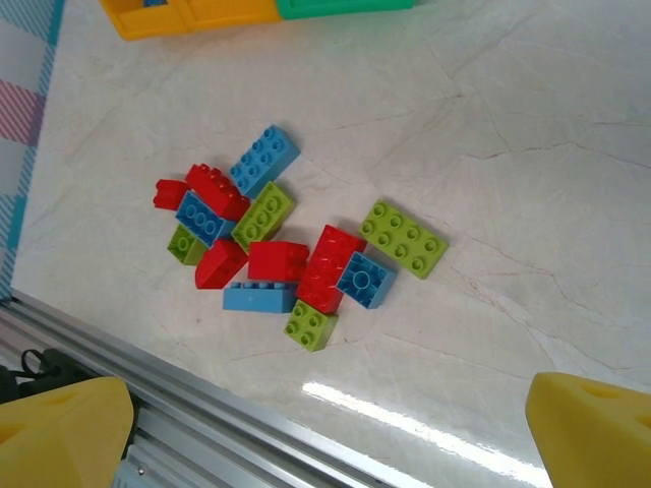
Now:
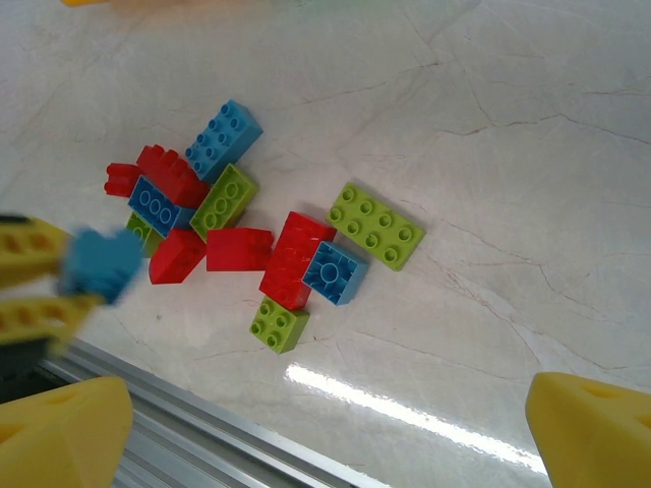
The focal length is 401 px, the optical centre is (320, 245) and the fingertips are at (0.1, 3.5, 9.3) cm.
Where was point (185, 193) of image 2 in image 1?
[229, 207]
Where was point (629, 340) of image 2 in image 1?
[634, 343]
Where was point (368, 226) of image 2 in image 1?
[397, 238]
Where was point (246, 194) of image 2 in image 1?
[285, 209]
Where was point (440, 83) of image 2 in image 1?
[463, 113]
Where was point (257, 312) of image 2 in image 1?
[291, 314]
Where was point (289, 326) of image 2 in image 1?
[321, 326]
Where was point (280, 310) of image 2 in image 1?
[312, 312]
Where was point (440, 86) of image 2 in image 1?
[463, 115]
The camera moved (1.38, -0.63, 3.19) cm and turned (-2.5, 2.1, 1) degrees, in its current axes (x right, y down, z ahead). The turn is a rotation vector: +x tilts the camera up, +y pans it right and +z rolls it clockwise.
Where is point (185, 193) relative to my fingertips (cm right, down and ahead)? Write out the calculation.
Match in image 1: (229, 207)
Lens distortion: small
Corrected for the turn = (229, 207) rotated by (2.5, -2.1, -1) degrees = (212, 191)
Shift in x = 212 − 185 = 27 px
Pixels from centre = 212 − 320 = -108 px
Depth = (focal length × move right − pixels from centre × move ahead) ÷ shift = (401 × 1.38 − (-108) × 3.19) ÷ 27 = (553.38 − (-344.52)) ÷ 27 = 897.9 ÷ 27 = 33.3 cm
Right of the camera = (x − centre x) × depth ÷ focal length = (185 − 320) × 33.3 ÷ 401 = -11.2 cm
Down from the camera = (y − centre y) × depth ÷ focal length = (193 − 245) × 33.3 ÷ 401 = -4.3 cm
From the fingertips = (right, down, depth) − fingertips = (-11.2, -4.3, 33.3) − (0.1, 3.5, 9.3) = (-11.3, -7.8, 24.0) cm
Between the fingers? no
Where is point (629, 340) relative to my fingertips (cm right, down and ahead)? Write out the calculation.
Match in image 1: (634, 343)
Lens distortion: small
Corrected for the turn = (634, 343) rotated by (2.5, -2.1, -1) degrees = (610, 317)
Shift in y = 317 − 340 = -23 px
Pixels from centre = 317 − 245 = 72 px
Depth = (focal length × move down − pixels from centre × move ahead) ÷ shift = (401 × (-0.63) − 72 × 3.19) ÷ (-23) = (-252.63 − 229.68) ÷ (-23) = -482.31 ÷ (-23) = 21.0 cm
Right of the camera ≈ 16.4 cm
Down from the camera ≈ 5.0 cm
From the fingertips = (right, down, depth) − fingertips = (16.4, 5.0, 21.0) − (0.1, 3.5, 9.3) = (16.3, 1.5, 11.7) cm
Between the fingers? no
